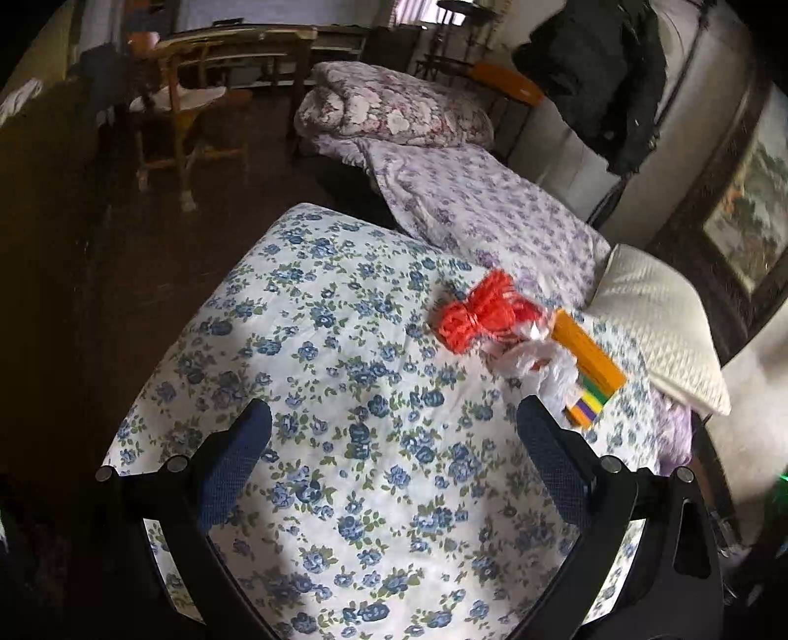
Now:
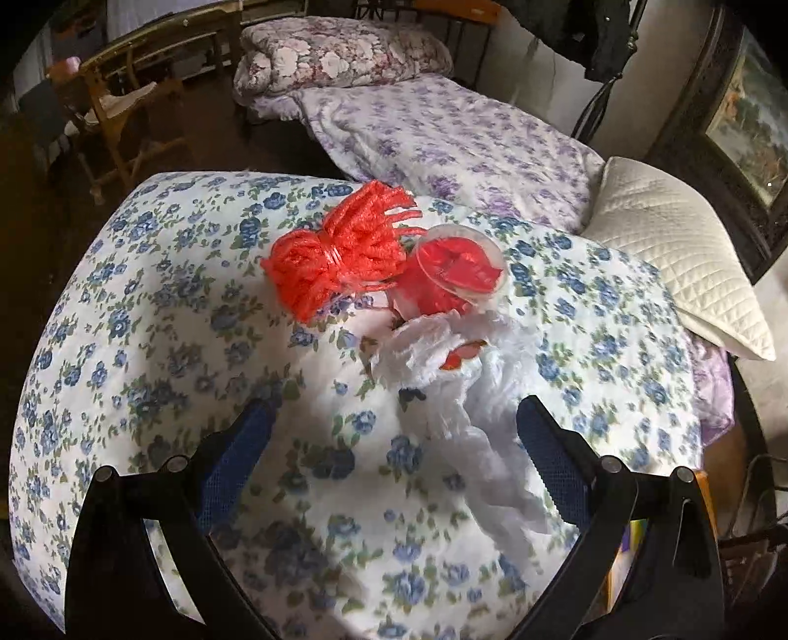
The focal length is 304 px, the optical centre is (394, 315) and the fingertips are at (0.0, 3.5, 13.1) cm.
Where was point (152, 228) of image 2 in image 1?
[333, 253]
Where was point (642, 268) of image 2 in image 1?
[626, 339]
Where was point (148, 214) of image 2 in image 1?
[325, 241]
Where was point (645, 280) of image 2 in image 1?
[626, 348]
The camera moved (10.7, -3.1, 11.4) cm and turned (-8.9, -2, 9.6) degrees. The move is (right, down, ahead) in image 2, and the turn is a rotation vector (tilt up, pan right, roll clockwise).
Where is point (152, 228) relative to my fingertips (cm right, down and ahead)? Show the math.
Match in image 1: (333, 253)
Lens distortion: too large to triangulate
Estimated depth ≈ 15.4 cm
Right of the camera ≈ -16.8 cm
Down from the camera ≈ -6.0 cm
Offset = (right, down, depth) - fingertips = (-16.8, -6.0, 15.4) - (0.0, 3.5, 13.1) = (-16.8, -9.5, 2.3) cm
Between the fingers? no
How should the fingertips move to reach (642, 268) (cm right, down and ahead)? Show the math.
Match in image 1: (626, 339)
Lens distortion: too large to triangulate
Estimated depth ≈ 20.2 cm
Right of the camera ≈ 22.2 cm
Down from the camera ≈ -4.3 cm
Offset = (right, down, depth) - fingertips = (22.2, -4.3, 20.2) - (0.0, 3.5, 13.1) = (22.2, -7.8, 7.1) cm
Between the fingers? no
